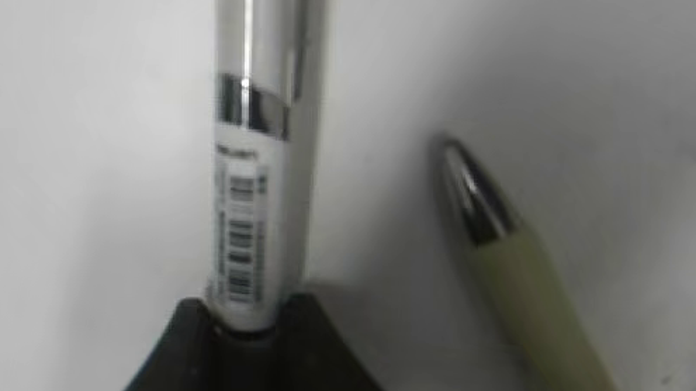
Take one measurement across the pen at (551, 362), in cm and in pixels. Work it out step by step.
Actual size ≈ 1.1 cm
Opposite edges: (528, 374), (589, 343)
Apparent size = sqrt((589 - 528)^2 + (374 - 343)^2) = 68 px
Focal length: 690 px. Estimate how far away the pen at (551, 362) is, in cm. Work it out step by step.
Distance = focal length * actual size / apparent size = 690 * 1.1 / 68 = 11.2 cm
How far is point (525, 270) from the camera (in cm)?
11.0
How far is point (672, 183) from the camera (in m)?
0.11
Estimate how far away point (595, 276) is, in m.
0.12
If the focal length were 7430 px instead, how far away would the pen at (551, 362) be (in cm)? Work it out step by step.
Distance = focal length * actual size / apparent size = 7430 * 1.1 / 68 = 120.2 cm
